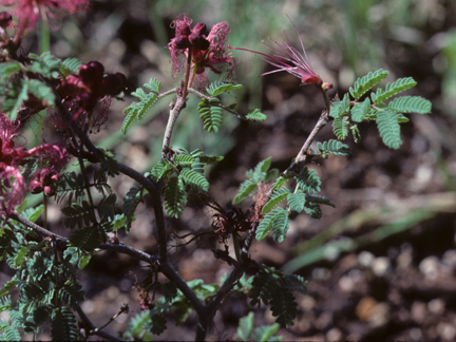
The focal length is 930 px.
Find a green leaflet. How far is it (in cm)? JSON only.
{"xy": [138, 108], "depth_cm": 29.9}
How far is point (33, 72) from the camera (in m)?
0.266
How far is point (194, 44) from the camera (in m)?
0.283
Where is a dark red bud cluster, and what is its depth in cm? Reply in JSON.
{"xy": [92, 84], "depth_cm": 26.6}
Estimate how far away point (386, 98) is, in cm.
28.8
